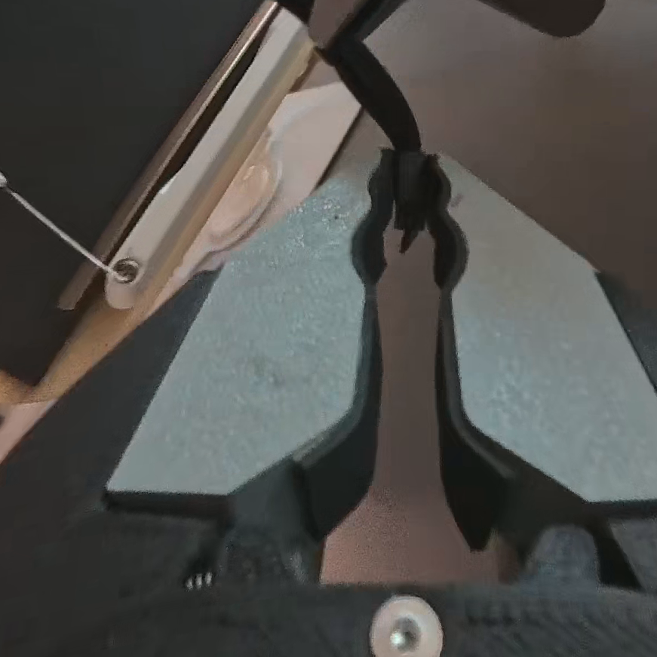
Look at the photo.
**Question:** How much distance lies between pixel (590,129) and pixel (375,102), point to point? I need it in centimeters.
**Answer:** 15.5

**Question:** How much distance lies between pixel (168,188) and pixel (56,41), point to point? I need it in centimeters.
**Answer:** 10.5

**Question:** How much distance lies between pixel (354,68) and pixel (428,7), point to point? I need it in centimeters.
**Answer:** 33.4

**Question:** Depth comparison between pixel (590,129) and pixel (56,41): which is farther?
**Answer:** pixel (56,41)

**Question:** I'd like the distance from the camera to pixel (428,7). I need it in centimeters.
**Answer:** 40.6

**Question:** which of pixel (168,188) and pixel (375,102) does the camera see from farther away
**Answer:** pixel (168,188)

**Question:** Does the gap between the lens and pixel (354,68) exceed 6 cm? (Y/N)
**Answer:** Y

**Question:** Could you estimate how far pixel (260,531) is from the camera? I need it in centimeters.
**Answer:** 7.0

